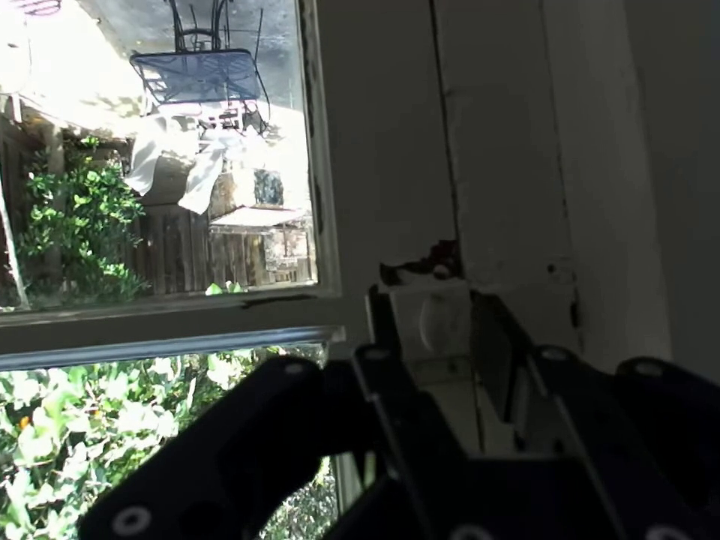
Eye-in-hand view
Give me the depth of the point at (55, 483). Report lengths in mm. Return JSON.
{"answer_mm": 2645}
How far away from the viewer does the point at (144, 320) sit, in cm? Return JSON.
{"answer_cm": 20.3}
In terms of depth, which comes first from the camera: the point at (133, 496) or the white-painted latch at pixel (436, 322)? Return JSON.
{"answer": "point at (133, 496)"}
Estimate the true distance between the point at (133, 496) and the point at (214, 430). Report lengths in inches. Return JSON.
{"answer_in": 0.7}
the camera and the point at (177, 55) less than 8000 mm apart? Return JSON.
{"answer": true}
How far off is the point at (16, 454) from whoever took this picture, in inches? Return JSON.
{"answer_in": 103.3}
